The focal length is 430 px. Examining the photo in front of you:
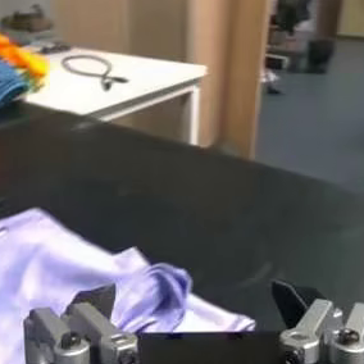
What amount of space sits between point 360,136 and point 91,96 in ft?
8.12

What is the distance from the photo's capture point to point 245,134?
2311 mm

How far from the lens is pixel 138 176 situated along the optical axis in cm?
60.8

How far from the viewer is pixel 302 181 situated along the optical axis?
597 mm

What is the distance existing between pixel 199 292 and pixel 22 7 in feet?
13.37

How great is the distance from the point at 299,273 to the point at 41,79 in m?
0.82

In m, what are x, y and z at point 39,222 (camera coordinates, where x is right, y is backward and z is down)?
(-0.145, -0.427, 0.041)

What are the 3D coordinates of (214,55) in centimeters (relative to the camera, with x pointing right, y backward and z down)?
(17.1, -224.5, -66.1)

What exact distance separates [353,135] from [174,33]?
5.310 feet

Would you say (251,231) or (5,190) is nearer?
(251,231)

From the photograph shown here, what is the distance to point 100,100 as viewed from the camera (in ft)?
3.23

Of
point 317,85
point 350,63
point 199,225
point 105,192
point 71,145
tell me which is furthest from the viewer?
point 350,63

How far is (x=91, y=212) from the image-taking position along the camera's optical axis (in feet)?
1.70

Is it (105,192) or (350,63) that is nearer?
(105,192)

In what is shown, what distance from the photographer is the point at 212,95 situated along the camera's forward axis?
2.34 m

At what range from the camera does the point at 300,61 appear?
4.87 m

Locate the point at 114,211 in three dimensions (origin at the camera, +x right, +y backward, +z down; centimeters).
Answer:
(-8.3, -52.2, 3.6)

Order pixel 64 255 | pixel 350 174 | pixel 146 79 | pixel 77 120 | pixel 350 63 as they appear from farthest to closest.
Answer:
pixel 350 63
pixel 350 174
pixel 146 79
pixel 77 120
pixel 64 255

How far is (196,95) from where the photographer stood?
1.32 meters

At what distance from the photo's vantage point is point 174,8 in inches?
79.13

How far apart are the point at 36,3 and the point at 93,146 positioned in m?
3.78
